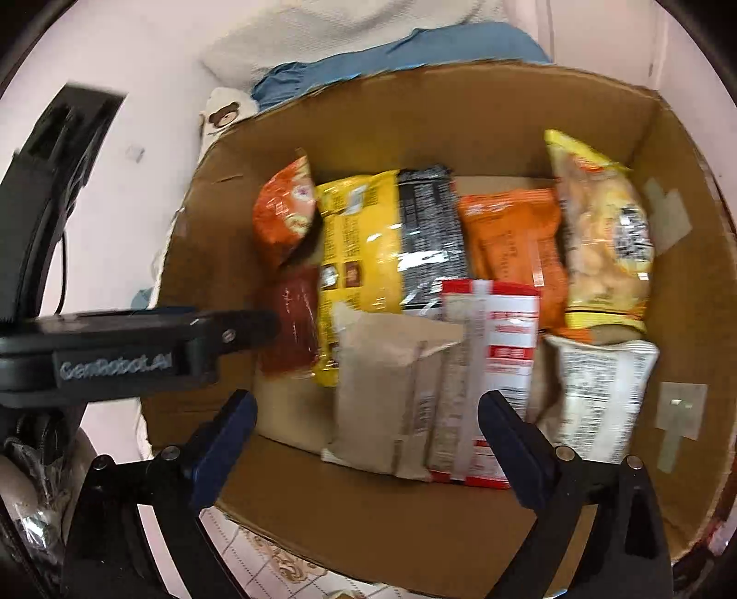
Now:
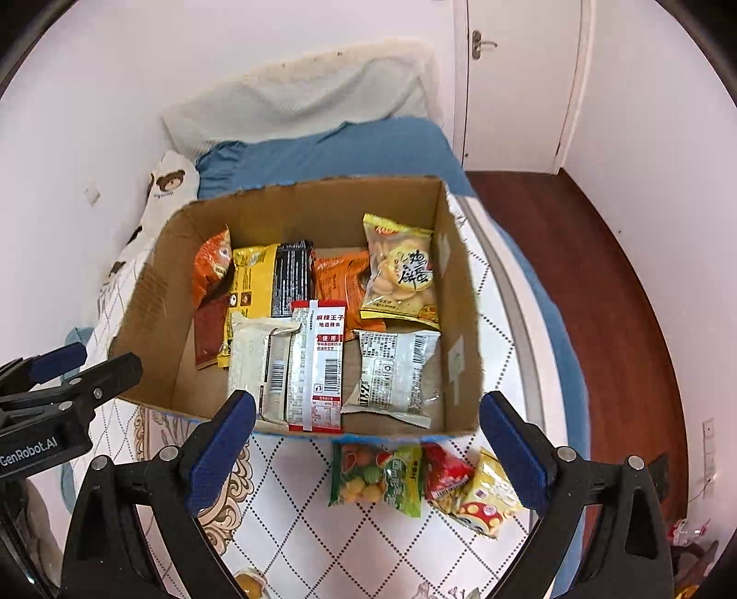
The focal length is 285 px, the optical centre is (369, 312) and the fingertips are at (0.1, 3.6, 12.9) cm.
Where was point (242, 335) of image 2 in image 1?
[357, 351]
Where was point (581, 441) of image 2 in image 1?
out of view
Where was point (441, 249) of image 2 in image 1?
[662, 207]
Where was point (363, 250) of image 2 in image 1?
[541, 186]
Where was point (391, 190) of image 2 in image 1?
[588, 95]
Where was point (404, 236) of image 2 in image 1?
[612, 177]
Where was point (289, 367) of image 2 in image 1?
[440, 397]
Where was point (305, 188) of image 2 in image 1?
[442, 75]
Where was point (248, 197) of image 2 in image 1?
[331, 100]
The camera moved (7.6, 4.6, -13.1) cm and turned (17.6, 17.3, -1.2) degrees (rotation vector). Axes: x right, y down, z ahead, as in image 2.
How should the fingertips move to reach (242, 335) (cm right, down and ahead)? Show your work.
In image 1: (357, 351)
Lens distortion: small
Corrected for the turn = (357, 351) rotated by (-17.6, -17.3, 1.2) degrees = (258, 453)
Shift in y = 453 - 335 = 118 px
Pixels from centre = 453 - 312 = 141 px
Depth = (focal length · move down - pixels from centre · move ahead) / shift = (285 · 4.6 - 141 · (-13.1)) / 118 = (1311 - (-1847.1)) / 118 = 3158.1 / 118 = 26.8 cm
Right of the camera ≈ -12.9 cm
Down from the camera ≈ 2.4 cm
Offset = (right, down, depth) - fingertips = (-12.9, 2.4, 26.8) - (0.1, 3.6, 12.9) = (-13.0, -1.2, 13.9) cm
If I closed now, would that point be between the fingertips? no
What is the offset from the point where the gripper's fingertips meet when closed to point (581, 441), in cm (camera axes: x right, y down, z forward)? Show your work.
In image 1: out of view, so can't triangulate
Depth ≈ 21.0 cm
Right of the camera ≈ 22.0 cm
Down from the camera ≈ 13.4 cm
Offset = (right, down, depth) - fingertips = (22.0, 13.4, 21.0) - (0.1, 3.6, 12.9) = (21.9, 9.8, 8.1) cm
If I closed now, would that point be between the fingertips? no
